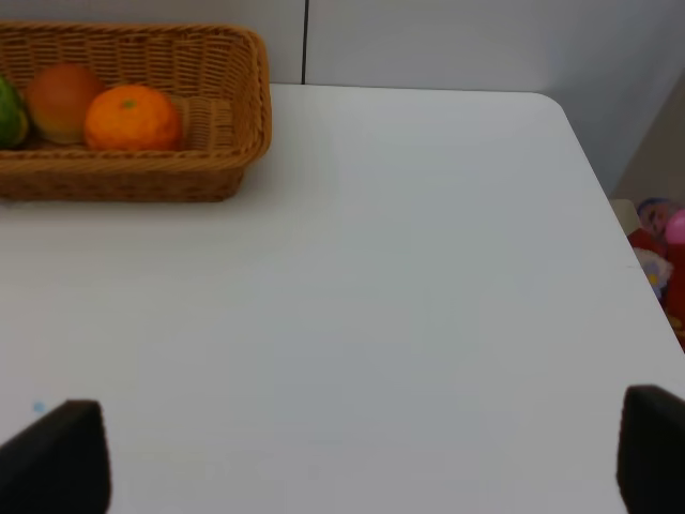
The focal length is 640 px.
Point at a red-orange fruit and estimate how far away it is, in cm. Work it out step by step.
Pixel: (63, 99)
Endpoints: (44, 136), (76, 64)
Size in the image = √((76 − 44)² + (136 − 64)²) = 79 px
Actual size ≈ 6.5 cm
Distance = focal length × actual size / size in the image = 640 × 6.5 / 79 = 52.7 cm
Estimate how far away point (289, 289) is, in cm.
48.6
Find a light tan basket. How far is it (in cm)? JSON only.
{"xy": [230, 119], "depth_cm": 59.9}
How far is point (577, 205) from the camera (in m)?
0.577
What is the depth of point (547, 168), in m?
0.610
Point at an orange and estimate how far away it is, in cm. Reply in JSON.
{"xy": [132, 119], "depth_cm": 50.0}
